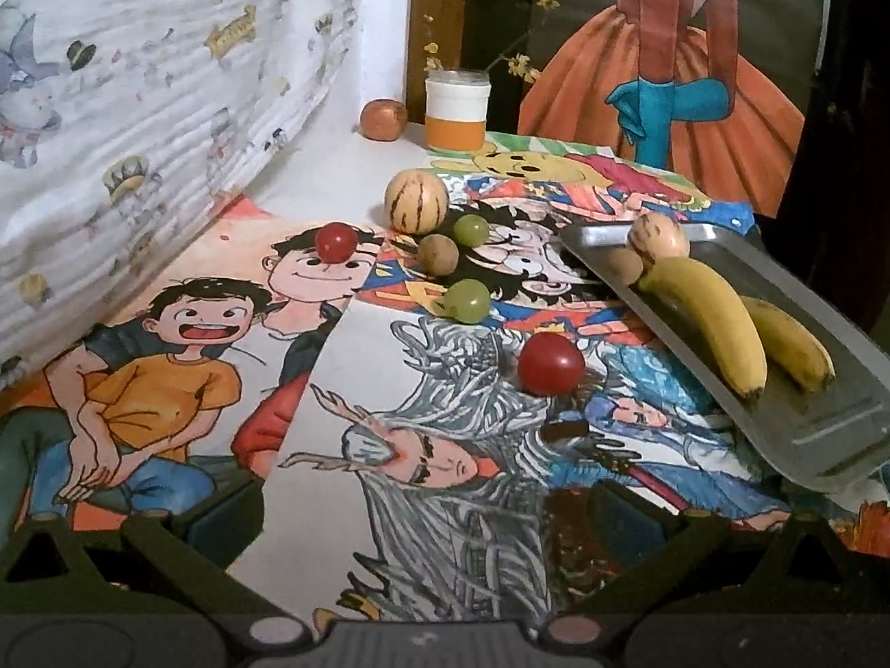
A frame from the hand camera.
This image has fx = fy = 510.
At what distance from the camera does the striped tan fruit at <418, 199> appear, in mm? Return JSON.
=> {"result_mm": 371}
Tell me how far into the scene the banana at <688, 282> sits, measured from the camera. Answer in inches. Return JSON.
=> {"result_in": 11.6}
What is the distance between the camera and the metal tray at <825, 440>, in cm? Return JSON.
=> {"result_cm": 22.6}
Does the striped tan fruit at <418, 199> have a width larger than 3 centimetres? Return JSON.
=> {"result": true}
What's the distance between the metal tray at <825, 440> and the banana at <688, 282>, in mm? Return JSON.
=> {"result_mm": 134}
